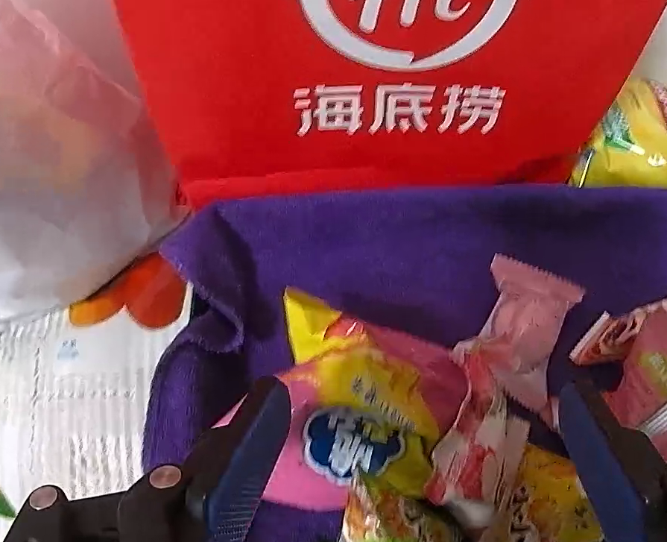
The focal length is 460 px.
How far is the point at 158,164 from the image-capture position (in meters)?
0.25

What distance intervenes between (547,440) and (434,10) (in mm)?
201

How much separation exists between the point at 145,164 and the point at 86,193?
0.05 meters

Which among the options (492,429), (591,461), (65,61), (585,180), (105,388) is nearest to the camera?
(591,461)

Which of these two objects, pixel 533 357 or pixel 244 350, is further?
pixel 244 350

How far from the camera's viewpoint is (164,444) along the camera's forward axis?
0.562ft

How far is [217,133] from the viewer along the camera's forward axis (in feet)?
0.67

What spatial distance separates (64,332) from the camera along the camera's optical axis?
0.794ft

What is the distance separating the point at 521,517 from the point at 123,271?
24.9 centimetres

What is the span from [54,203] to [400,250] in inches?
7.24

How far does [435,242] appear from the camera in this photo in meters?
0.25

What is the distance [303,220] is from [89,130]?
0.12 m

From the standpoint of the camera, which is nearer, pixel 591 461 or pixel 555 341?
pixel 591 461

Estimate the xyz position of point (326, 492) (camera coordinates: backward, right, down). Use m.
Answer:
(-0.157, -0.005, 0.082)

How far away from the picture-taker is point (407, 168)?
228 millimetres

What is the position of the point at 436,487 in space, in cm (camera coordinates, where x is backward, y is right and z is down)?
(-14.1, 3.2, 7.4)

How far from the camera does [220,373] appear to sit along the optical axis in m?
0.21

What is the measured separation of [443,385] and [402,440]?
35 mm

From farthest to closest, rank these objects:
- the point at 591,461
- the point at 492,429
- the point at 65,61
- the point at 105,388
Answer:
the point at 105,388, the point at 65,61, the point at 492,429, the point at 591,461

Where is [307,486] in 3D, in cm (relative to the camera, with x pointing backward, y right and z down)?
(-15.7, -1.2, 7.9)

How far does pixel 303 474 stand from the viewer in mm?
156

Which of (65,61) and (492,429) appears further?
(65,61)

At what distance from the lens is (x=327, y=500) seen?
6.23 inches
